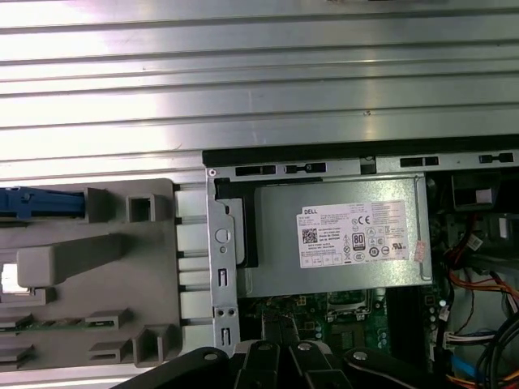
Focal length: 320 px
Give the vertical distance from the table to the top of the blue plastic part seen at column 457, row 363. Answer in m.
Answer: 0.067 meters.
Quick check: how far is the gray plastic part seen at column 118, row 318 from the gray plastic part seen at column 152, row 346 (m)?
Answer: 0.047 meters.
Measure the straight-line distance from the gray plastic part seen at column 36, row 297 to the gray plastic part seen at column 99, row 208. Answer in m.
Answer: 0.122 meters.
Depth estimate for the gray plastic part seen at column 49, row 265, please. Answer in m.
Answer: 0.230 meters.
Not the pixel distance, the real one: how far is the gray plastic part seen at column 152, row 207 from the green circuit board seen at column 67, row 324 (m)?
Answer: 0.164 meters.
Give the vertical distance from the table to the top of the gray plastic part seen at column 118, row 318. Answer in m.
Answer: 0.031 meters.
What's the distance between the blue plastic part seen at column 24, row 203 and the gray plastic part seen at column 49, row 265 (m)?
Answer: 0.056 meters.
